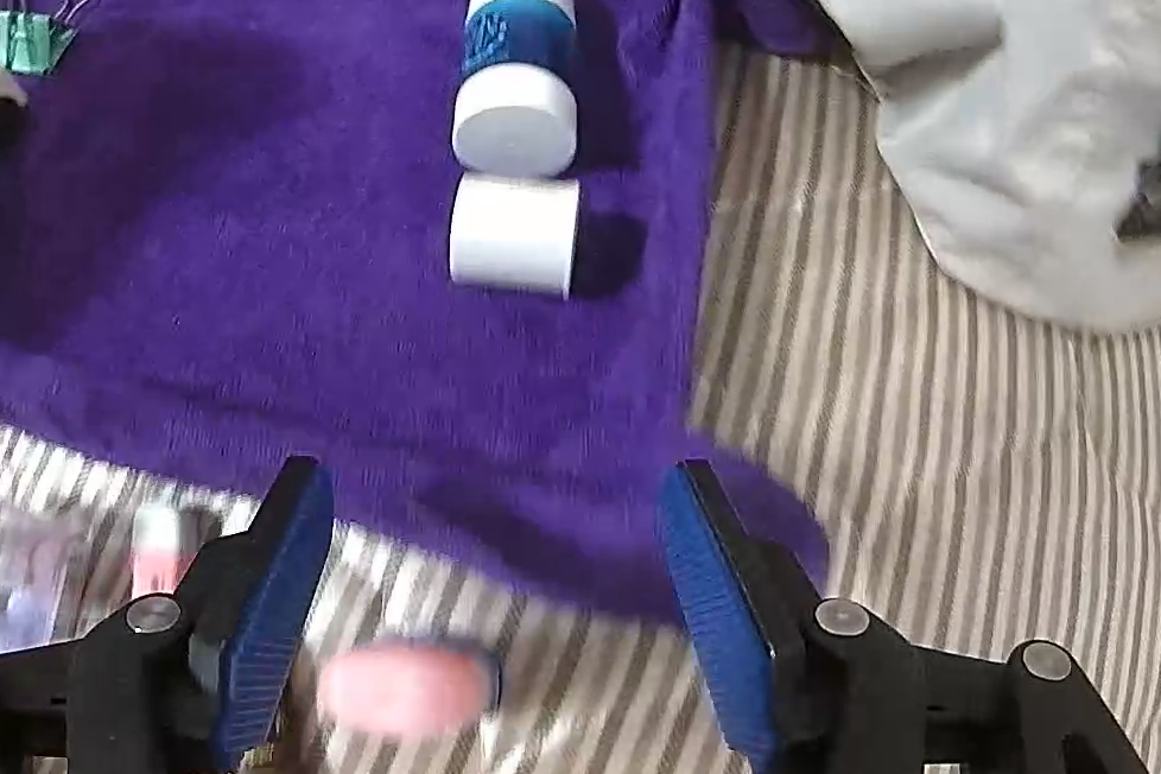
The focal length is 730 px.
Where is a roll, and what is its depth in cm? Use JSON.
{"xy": [513, 232], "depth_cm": 18.4}
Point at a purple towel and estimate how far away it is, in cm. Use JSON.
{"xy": [196, 279], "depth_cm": 21.0}
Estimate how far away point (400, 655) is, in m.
0.130
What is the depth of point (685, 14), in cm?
21.9
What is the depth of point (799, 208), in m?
0.221
